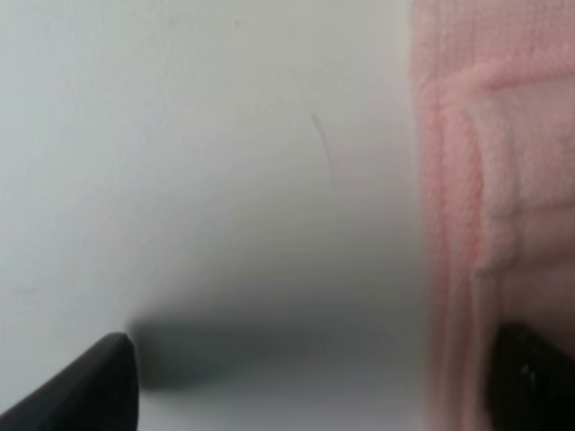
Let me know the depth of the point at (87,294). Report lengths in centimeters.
11.5
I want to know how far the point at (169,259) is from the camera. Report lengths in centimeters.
11.2
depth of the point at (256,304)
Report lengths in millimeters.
115
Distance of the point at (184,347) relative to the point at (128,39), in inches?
2.5
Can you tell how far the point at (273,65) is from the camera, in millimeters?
99
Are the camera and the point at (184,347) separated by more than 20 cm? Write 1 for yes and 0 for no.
0
